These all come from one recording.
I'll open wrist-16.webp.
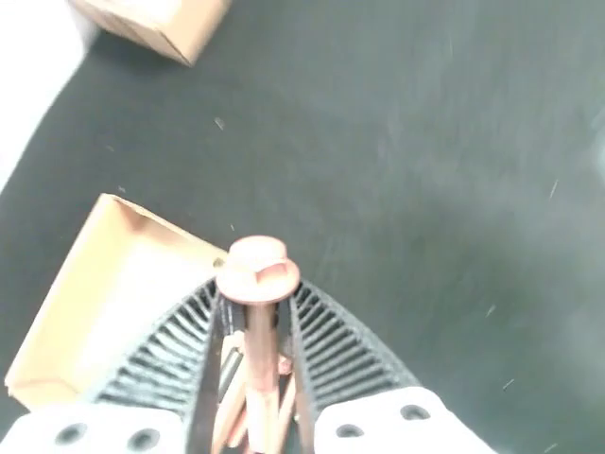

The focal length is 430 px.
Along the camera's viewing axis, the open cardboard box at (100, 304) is 395 millimetres out.
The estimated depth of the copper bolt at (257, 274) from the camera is 114 millimetres.
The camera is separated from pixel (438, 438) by 72 millimetres.
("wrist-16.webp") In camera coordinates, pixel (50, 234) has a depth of 425 millimetres.
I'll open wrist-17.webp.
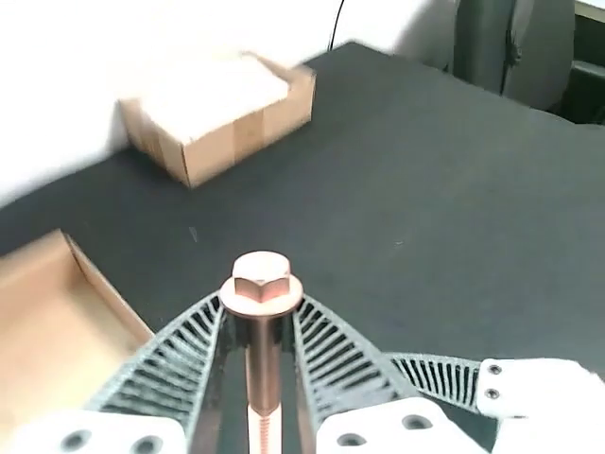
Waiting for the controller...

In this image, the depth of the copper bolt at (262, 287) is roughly 110 millimetres.
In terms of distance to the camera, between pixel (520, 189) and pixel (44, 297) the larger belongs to pixel (520, 189).
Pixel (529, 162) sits 513 millimetres from the camera.
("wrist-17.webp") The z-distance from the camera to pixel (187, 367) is 92 millimetres.
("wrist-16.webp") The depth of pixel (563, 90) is 335 millimetres.
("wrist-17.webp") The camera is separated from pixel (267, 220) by 402 millimetres.
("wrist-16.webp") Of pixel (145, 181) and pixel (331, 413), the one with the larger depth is pixel (145, 181).
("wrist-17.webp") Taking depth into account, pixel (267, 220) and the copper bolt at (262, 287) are 293 millimetres apart.
